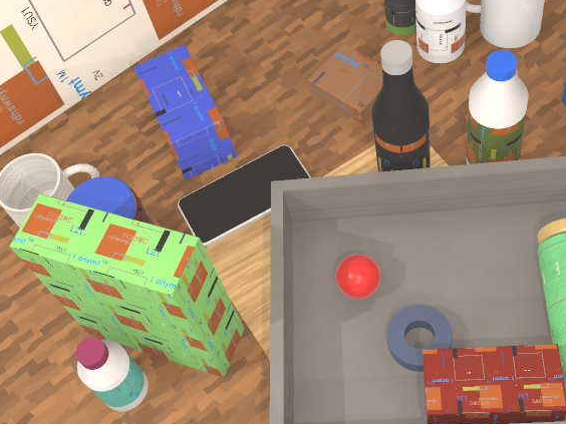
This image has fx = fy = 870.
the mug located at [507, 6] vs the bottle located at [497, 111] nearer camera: the bottle
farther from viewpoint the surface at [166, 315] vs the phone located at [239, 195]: the phone located at [239, 195]
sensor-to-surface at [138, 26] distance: 116 cm
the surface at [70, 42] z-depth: 111 cm
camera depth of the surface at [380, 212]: 101 cm
